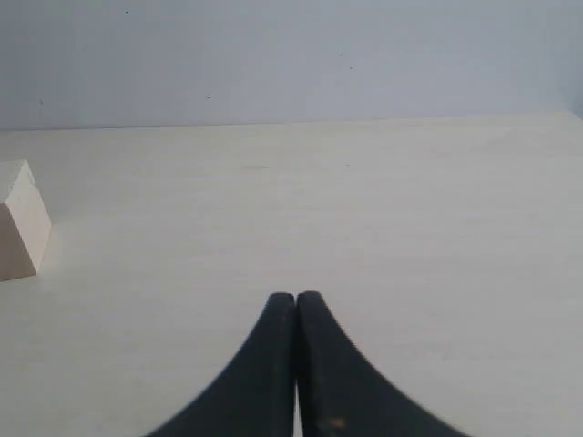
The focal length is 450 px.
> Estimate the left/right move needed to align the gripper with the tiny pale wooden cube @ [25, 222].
23.7 cm left
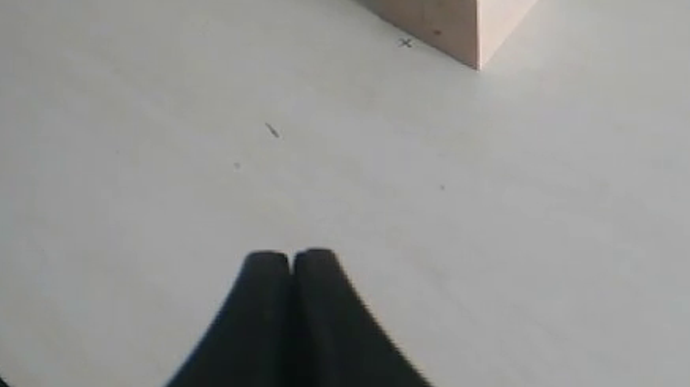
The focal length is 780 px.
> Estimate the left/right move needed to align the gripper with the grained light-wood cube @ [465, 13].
10.8 cm right
